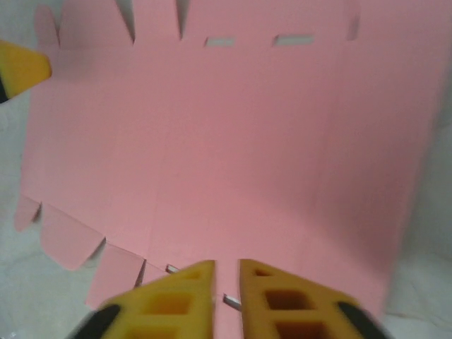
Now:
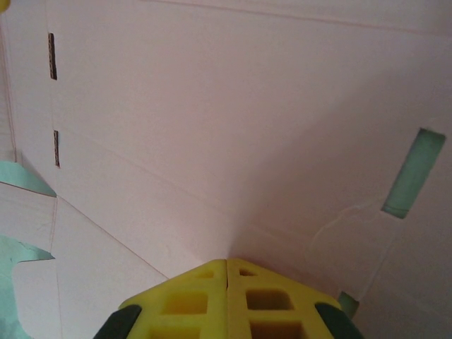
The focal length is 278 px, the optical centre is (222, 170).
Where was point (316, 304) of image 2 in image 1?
on the gripper
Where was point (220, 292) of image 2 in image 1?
on the gripper
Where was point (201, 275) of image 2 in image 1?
on the gripper
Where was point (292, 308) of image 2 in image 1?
on the gripper
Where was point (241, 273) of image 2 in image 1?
on the gripper
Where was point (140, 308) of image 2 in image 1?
on the gripper
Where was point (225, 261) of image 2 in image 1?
on the gripper
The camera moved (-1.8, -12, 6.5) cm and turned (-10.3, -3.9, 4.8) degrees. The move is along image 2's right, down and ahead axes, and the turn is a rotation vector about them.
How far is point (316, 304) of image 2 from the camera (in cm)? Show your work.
Same point in image 1: it moves with the camera, so can't triangulate
Estimated depth: about 6.2 cm
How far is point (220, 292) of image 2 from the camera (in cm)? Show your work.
Same point in image 1: it moves with the camera, so can't triangulate
Estimated depth: about 6.9 cm
